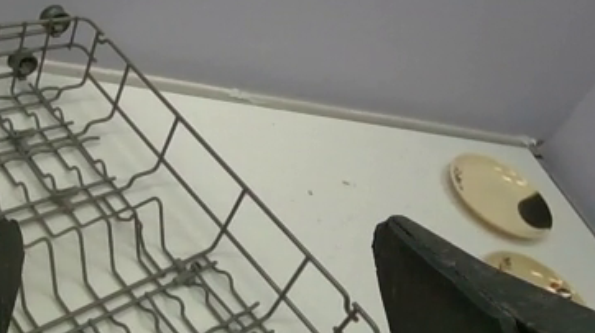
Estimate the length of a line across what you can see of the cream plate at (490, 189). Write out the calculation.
Actual size ~ 15.1 cm
Opposite edges: (453, 159), (546, 233)
Size in the image = sqrt((546 - 453)**2 + (233 - 159)**2) = 119 px
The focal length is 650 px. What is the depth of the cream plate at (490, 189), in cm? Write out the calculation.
Distance from the camera = focal length * actual size / size in the image = 650 * 15.1 / 119 = 82.5 cm
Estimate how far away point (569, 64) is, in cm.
93.1
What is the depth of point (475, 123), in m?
0.985
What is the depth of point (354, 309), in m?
0.509
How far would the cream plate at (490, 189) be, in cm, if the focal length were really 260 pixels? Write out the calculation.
Distance from the camera = focal length * actual size / size in the image = 260 * 15.1 / 119 = 33.0 cm
